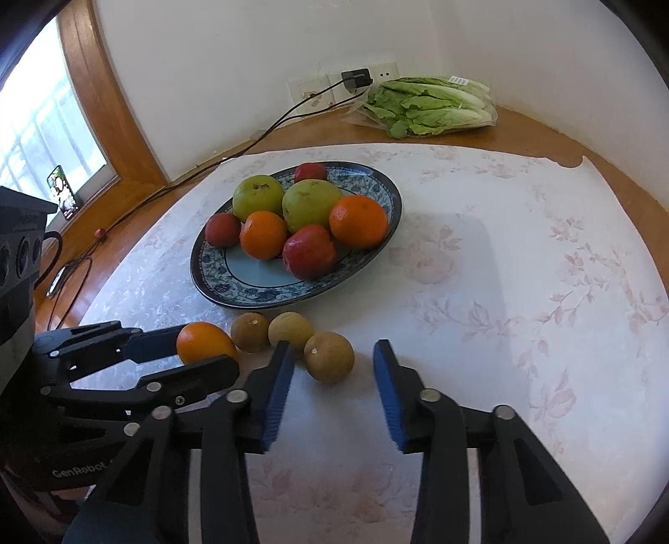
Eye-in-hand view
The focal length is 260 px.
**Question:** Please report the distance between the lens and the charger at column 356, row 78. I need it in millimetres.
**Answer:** 400 mm

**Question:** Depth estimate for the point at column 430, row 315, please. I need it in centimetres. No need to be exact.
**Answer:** 14 cm

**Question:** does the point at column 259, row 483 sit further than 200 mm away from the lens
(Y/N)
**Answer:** N

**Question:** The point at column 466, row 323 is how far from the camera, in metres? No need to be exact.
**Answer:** 0.13 m

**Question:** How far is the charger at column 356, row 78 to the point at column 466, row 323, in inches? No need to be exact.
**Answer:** 20 in

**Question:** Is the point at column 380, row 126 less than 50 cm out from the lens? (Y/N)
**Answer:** Y

